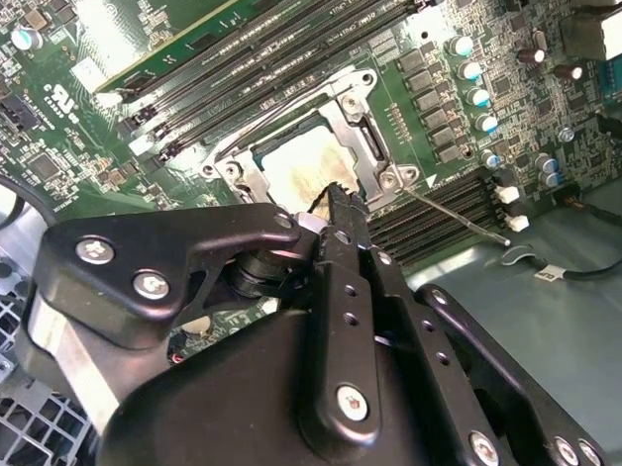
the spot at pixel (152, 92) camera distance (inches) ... 7
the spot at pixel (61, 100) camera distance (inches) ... 7
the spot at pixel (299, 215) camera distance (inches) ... 5
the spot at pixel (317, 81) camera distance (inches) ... 7
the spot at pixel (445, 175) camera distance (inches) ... 9
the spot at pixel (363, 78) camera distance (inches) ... 8
